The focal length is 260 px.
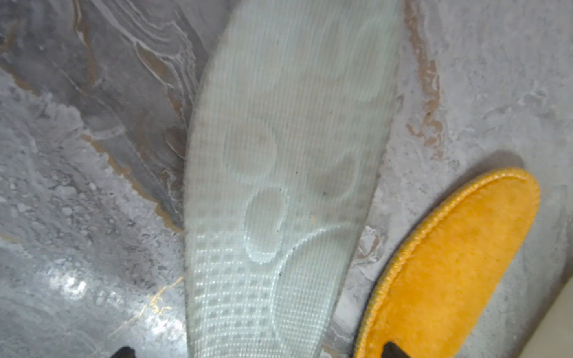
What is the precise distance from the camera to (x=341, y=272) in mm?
137

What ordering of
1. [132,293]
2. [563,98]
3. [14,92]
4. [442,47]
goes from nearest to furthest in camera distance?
1. [14,92]
2. [132,293]
3. [442,47]
4. [563,98]

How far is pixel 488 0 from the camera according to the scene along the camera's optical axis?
13.9 centimetres

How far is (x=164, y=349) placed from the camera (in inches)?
4.43

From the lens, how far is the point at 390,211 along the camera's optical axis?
14.2cm

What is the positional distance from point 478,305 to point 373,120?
5.11 inches

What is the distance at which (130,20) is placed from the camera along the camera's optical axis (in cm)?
9.1

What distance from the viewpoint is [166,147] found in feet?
0.33

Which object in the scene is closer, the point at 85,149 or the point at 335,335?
the point at 85,149

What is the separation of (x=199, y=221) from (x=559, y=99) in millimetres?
201

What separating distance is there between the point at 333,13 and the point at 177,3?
2.37 inches

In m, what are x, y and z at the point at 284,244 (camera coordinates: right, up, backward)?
(-0.001, -0.029, -0.121)

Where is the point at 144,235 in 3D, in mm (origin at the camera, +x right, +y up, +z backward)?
(-59, -22, -102)

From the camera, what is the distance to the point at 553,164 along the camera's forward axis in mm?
174

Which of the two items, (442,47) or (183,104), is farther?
(442,47)

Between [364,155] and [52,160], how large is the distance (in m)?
0.13

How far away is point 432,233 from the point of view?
0.15 meters

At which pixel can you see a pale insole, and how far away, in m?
(281,194), 0.119 m
